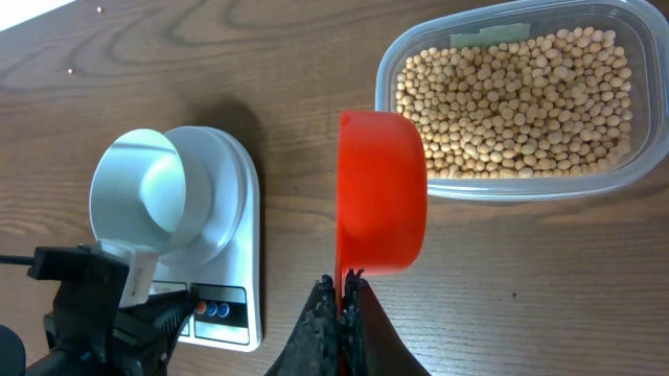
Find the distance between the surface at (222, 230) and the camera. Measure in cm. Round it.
The depth is 31 cm.
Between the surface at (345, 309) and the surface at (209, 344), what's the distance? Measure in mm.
Roughly 308 mm.
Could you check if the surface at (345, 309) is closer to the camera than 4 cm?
no
